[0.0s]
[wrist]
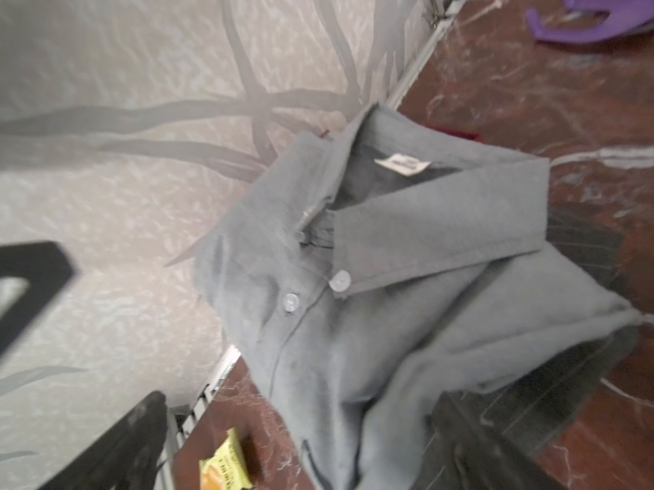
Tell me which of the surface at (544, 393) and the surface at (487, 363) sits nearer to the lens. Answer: surface at (487, 363)
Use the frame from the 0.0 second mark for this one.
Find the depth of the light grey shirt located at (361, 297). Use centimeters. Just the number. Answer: 15.9
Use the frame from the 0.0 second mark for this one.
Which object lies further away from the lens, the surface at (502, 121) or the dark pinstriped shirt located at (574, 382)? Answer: surface at (502, 121)
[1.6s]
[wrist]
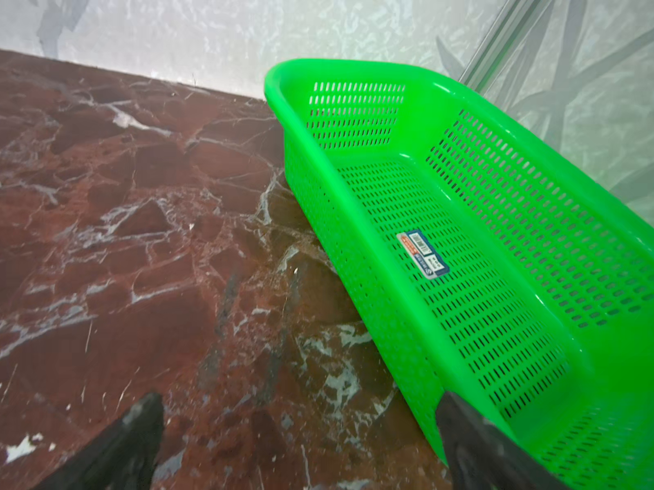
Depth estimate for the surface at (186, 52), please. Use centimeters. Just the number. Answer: 37.2
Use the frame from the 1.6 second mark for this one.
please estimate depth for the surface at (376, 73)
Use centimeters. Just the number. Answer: 31.5
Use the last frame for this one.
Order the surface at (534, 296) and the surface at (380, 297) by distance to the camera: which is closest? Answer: surface at (380, 297)
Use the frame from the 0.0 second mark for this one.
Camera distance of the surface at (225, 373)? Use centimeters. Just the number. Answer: 36.3
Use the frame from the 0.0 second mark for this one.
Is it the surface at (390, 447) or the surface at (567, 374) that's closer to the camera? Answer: surface at (390, 447)
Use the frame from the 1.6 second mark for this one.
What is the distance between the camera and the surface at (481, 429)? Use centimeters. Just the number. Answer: 7.8
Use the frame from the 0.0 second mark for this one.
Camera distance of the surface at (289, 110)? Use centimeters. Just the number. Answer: 36.2
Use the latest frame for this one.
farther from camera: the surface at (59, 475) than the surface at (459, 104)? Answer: nope
